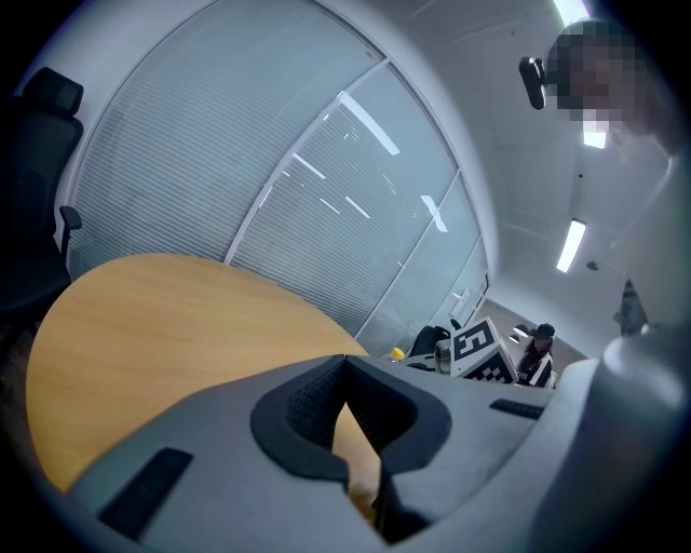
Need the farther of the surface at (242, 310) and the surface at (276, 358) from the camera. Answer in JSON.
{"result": "surface at (242, 310)"}
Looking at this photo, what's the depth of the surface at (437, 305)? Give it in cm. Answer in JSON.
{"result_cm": 186}
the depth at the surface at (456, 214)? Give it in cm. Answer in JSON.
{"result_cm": 139}
